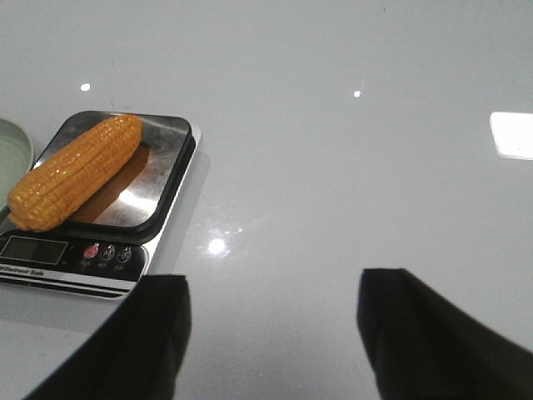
Of the plate and the corn, which is a longer way from the camera? Answer: the plate
I want to know how far the scale is from the camera. Answer: about 33.7 cm
Planning a pinch grasp: is the corn narrower than the 8 cm finger gap? Answer: yep
how long the corn is? Answer: about 13.3 cm
